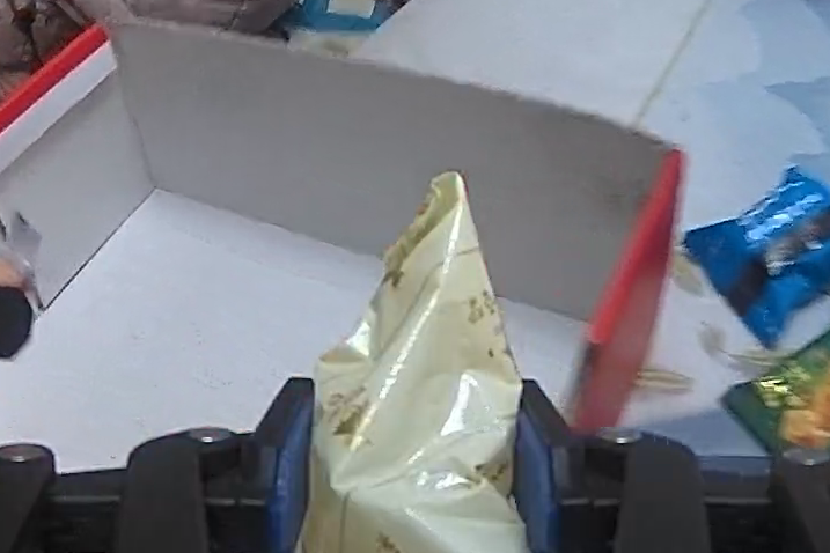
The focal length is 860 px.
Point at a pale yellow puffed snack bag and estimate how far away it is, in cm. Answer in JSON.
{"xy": [416, 544], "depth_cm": 11.0}
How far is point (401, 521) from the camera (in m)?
0.11
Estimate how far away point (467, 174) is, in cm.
34.9
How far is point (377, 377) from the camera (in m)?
0.13
